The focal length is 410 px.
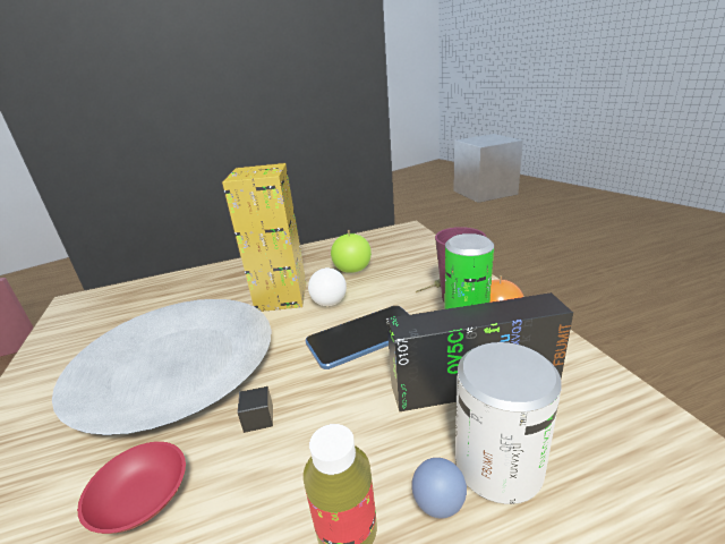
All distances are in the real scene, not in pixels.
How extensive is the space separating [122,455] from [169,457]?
0.042 m

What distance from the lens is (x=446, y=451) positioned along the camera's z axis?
376 mm

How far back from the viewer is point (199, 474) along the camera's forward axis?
1.237ft

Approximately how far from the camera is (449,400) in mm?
424

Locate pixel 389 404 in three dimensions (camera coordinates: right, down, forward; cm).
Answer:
(2.8, 14.0, 43.3)

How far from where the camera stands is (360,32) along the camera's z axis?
0.846 meters

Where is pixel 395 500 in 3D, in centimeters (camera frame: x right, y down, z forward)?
(2.8, 19.0, 33.9)

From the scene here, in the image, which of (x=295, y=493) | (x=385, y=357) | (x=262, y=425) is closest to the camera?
(x=295, y=493)

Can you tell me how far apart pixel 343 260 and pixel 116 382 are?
1.165 feet

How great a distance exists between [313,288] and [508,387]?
349 millimetres

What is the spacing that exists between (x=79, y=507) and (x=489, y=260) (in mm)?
440

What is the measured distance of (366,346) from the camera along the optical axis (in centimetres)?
50.9

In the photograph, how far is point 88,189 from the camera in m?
0.805

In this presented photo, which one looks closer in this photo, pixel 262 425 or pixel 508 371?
pixel 508 371

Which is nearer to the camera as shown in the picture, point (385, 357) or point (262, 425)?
point (262, 425)

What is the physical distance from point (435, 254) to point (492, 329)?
0.362m

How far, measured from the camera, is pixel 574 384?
0.434 meters

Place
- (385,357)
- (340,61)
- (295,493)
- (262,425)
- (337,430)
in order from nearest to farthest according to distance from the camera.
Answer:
(337,430) → (295,493) → (262,425) → (385,357) → (340,61)

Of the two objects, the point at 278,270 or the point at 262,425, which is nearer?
the point at 262,425

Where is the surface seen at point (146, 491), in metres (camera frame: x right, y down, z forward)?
(-0.191, 0.194, 0.362)

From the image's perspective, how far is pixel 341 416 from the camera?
0.423 metres

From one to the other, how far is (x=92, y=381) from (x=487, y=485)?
1.508 ft

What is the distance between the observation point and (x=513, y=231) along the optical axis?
266.9cm
